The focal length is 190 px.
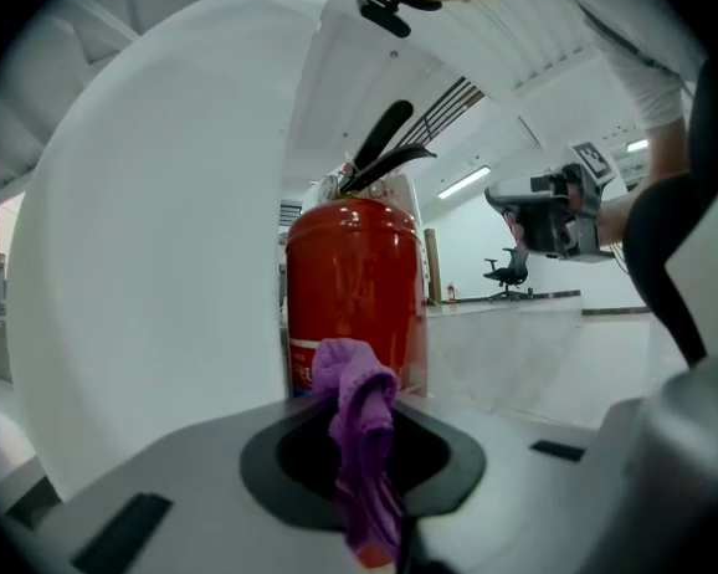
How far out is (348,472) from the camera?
2.87 inches

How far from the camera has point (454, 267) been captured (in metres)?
3.791

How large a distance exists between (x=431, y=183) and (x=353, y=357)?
4203 millimetres

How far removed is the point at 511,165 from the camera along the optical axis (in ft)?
8.348

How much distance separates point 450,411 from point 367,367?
0.046 m

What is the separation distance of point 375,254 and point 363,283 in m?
0.022

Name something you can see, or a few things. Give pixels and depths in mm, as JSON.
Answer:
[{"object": "bunched cloth", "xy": [359, 415], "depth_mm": 78}, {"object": "red cylinder", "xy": [352, 285], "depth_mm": 119}]

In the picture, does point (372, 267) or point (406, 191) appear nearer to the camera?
point (372, 267)

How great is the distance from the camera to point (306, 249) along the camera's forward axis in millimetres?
129

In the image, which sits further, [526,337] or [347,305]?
[526,337]

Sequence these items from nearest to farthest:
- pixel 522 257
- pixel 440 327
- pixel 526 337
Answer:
1. pixel 440 327
2. pixel 526 337
3. pixel 522 257

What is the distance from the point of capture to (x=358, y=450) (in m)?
0.073

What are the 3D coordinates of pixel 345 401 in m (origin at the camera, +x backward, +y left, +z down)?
(-0.079, 0.006, 0.054)

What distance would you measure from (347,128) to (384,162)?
20.514ft

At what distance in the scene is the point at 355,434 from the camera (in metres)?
0.075

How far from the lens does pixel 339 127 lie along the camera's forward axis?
445.8 cm

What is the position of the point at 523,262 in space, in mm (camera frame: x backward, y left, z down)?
(-2100, -2263, -366)

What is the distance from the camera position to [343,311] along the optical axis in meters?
0.117
